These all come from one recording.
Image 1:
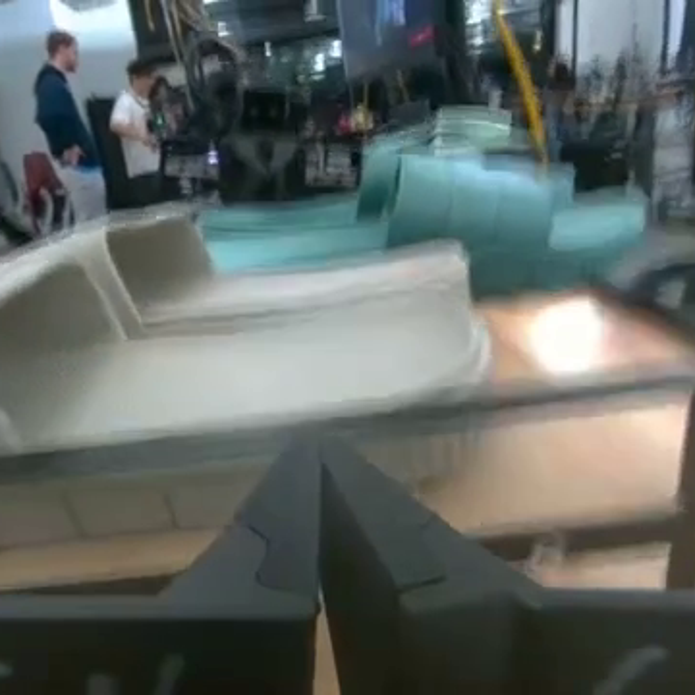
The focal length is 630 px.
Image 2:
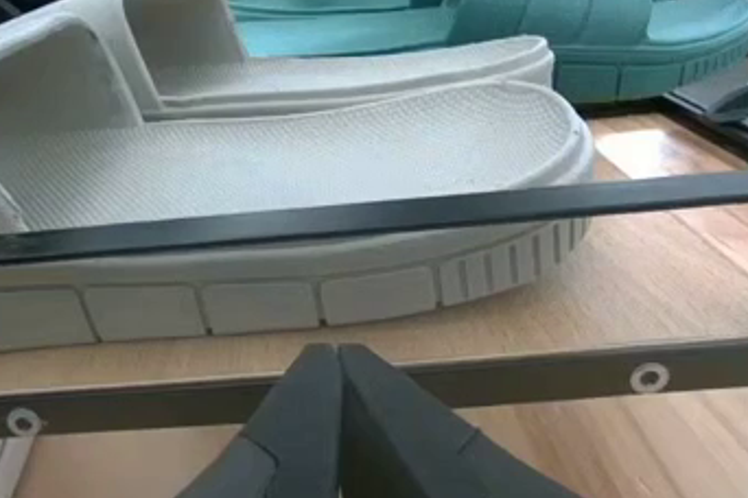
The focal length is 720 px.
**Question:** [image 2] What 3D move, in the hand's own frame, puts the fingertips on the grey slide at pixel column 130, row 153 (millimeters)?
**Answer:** 51 mm left, 9 mm up and 102 mm forward to get there.

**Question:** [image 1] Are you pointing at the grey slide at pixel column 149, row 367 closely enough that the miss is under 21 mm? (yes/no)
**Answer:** No.

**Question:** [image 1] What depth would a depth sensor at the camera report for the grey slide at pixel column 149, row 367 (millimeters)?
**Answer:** Depth: 212 mm.

